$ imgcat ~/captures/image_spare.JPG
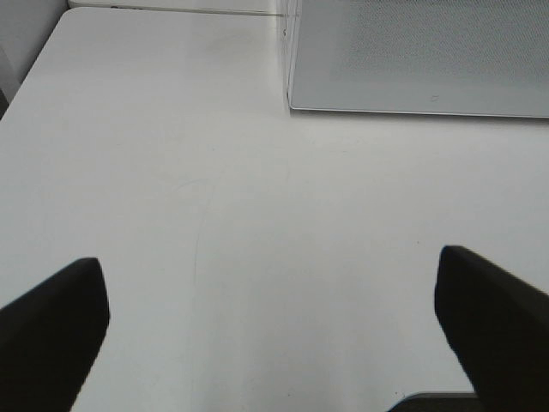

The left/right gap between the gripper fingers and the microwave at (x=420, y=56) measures 17.1 cm to the right.
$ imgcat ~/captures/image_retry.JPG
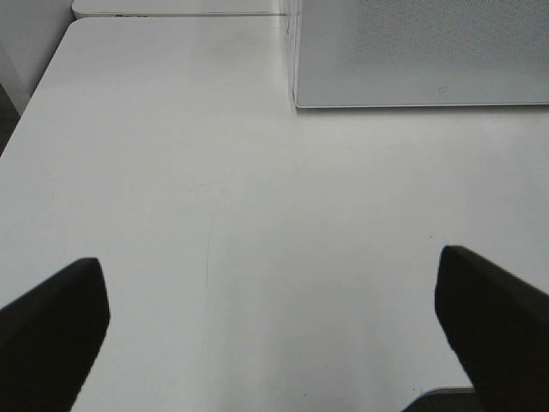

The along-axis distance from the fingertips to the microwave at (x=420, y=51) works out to 39.7 cm.
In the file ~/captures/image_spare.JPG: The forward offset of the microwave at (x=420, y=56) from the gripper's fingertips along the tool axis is 39.5 cm.
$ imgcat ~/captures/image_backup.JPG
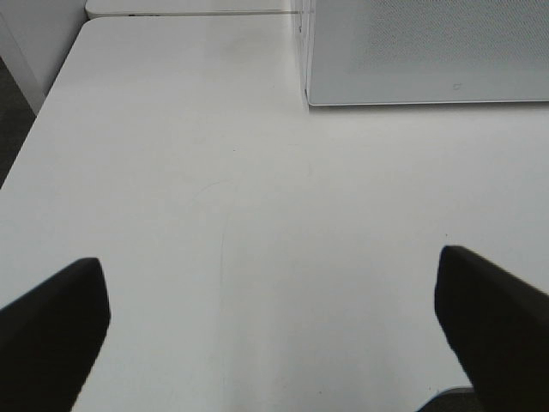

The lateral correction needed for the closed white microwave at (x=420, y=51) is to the right.
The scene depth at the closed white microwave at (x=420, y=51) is 47.7 cm.
